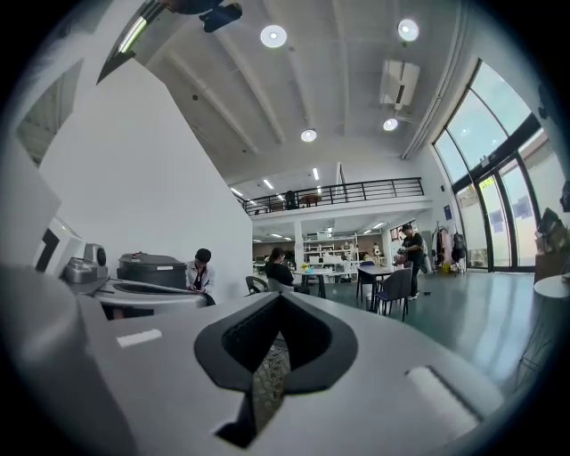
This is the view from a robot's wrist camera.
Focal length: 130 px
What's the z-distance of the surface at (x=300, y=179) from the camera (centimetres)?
Looks like 690.8 centimetres.
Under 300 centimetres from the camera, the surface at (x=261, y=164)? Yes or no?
No
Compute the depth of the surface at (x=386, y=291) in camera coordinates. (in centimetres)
Roughly 130.6 centimetres from the viewpoint.
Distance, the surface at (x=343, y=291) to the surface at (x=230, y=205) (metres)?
3.506 metres or so.
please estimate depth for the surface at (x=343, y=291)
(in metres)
That's 3.195 metres.
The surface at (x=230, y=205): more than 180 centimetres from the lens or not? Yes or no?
Yes
